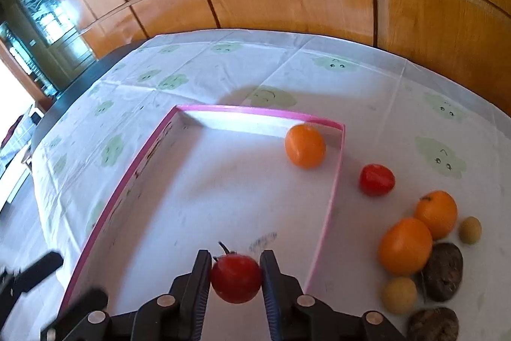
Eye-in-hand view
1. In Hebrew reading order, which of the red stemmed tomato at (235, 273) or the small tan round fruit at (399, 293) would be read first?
the small tan round fruit
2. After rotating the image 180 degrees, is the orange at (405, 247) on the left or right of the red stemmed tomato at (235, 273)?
left
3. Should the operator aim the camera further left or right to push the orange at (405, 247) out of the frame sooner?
left
